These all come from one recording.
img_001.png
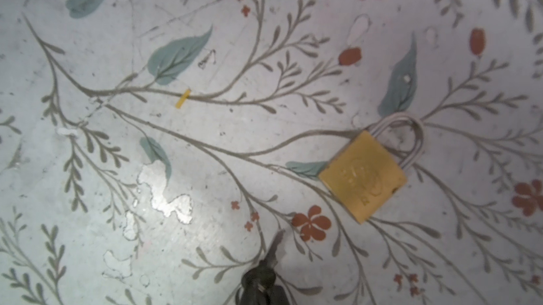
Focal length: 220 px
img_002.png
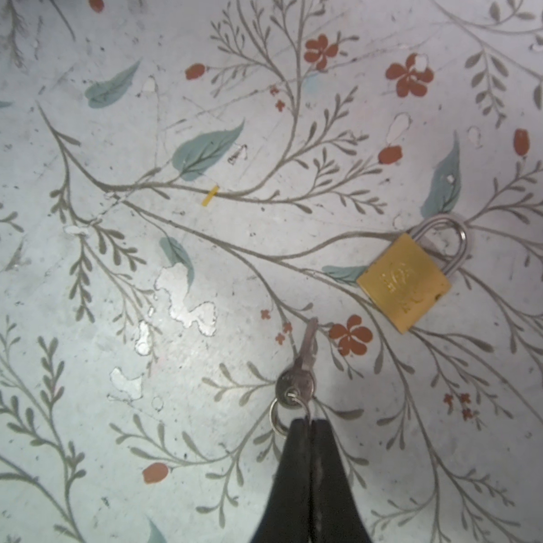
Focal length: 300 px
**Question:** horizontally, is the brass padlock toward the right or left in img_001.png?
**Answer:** right

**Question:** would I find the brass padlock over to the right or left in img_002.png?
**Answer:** right

